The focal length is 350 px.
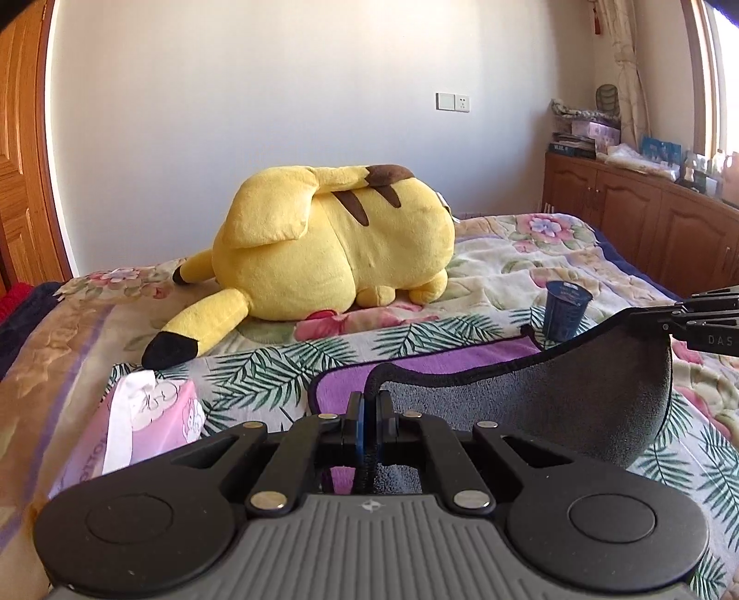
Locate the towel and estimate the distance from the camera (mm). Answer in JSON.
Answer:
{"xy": [554, 397], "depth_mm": 205}

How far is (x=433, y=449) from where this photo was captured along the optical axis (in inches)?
3.19

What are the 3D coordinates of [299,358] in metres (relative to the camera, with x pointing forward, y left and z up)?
(0.395, 0.086, -0.046)

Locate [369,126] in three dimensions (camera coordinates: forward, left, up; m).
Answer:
(1.342, 0.015, 0.848)

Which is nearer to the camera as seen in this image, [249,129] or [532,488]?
[532,488]

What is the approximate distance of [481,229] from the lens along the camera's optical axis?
845 millimetres

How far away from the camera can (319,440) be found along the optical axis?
0.300 feet

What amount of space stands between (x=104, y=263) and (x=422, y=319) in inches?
64.23

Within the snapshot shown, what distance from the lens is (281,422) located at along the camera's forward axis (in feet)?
1.00

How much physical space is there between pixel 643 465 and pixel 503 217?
793 millimetres

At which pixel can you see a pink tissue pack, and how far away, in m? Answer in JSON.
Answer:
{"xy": [148, 416], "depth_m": 0.225}

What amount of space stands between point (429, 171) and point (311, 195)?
1210 millimetres

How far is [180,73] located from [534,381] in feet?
5.34

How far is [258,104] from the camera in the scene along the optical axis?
1178 millimetres

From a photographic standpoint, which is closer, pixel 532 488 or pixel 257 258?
pixel 532 488

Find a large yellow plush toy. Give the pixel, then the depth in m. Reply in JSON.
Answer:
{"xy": [333, 245], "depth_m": 0.488}

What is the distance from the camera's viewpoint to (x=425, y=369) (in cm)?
37.2

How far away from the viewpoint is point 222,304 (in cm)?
42.6

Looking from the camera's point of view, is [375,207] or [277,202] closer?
[277,202]

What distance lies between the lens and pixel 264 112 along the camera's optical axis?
3.947 feet
